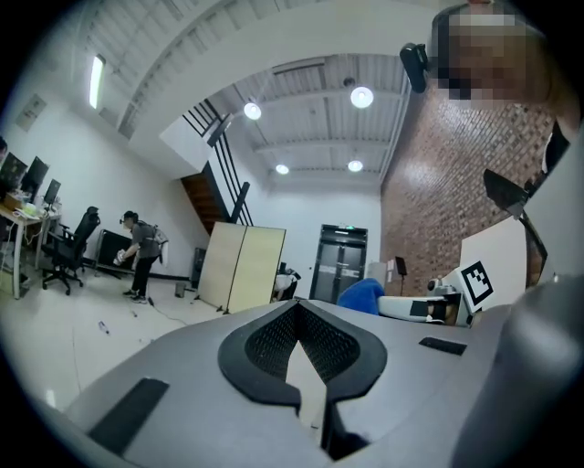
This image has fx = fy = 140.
Camera distance of the spot at pixel (238,207), in meters? Leave out the unit. -> 3.68
distance camera the spot at pixel (275,125)
Answer in meters. Leave out the unit. -> 4.48
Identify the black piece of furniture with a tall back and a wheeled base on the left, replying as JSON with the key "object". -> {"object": "office chair"}
In this picture, how far from the camera is the spot near (362,295), in meters? Leave out the unit. -> 0.16
Straight-line distance, the spot near (362,295) to the spot at pixel (191,214), in meters? Leave out the unit. -> 4.68
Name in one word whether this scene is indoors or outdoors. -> Indoors
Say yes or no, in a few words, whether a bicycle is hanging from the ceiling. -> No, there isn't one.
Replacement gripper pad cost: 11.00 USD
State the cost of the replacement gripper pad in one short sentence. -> The replacement gripper pad costs 11.00 USD.
